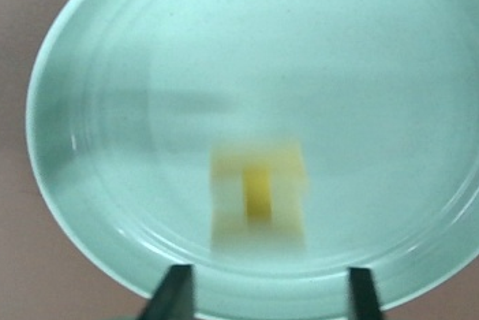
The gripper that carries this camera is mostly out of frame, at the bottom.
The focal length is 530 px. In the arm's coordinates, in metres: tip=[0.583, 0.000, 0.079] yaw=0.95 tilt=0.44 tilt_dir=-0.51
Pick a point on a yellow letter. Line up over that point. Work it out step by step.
Yellow letter: pixel (257, 196)
Going straight down, the gripper lands at: (268, 161)
Offset right in the picture: about -0.007 m
Offset up in the picture: about -0.018 m
Picture right, in the arm's axes = (cos(yaw), sin(yaw)) = (cos(0.95), sin(0.95)) = (0.582, 0.813)
Picture up, in the arm's axes = (-sin(yaw), cos(yaw)) = (-0.813, 0.582)
Move = offset right * picture right + offset up * picture up = -0.007 * (0.582, 0.813) + (-0.018) * (-0.813, 0.582) = (0.011, -0.016) m
Target = tip + move = (0.583, 0.000) + (0.011, -0.016) = (0.594, -0.016) m
Length of the move = sqrt(0.011^2 + (-0.016)^2) = 0.019 m
Lined up already (within 0.02 m)? 0.019 < 0.02, so yes
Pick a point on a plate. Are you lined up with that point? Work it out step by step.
Plate: pixel (313, 49)
Going straight down, the gripper lands at: (268, 161)
Offset right in the picture: about 0.020 m
Offset up in the picture: about 0.053 m
Picture right, in the arm's axes = (cos(yaw), sin(yaw)) = (cos(0.95), sin(0.95)) = (0.582, 0.813)
Picture up, in the arm's axes = (-sin(yaw), cos(yaw)) = (-0.813, 0.582)
Move = offset right * picture right + offset up * picture up = 0.020 * (0.582, 0.813) + 0.053 * (-0.813, 0.582) = (-0.031, 0.047) m
Target = tip + move = (0.583, 0.000) + (-0.031, 0.047) = (0.552, 0.047) m
Length of the move = sqrt((-0.031)^2 + 0.047^2) = 0.056 m
Lined up (within 0.02 m)? 0.056 >= 0.02, so no
